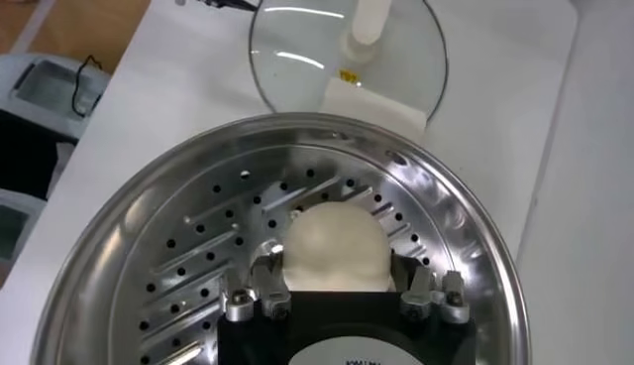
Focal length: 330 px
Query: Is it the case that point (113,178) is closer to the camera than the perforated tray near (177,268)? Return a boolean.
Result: false
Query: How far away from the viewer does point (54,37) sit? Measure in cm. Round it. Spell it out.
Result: one hundred nine centimetres
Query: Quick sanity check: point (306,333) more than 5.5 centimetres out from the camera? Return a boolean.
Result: true
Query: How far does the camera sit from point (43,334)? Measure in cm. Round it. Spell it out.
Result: seventeen centimetres
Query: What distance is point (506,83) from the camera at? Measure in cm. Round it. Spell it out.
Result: fifty centimetres
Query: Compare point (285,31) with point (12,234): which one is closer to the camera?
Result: point (285,31)
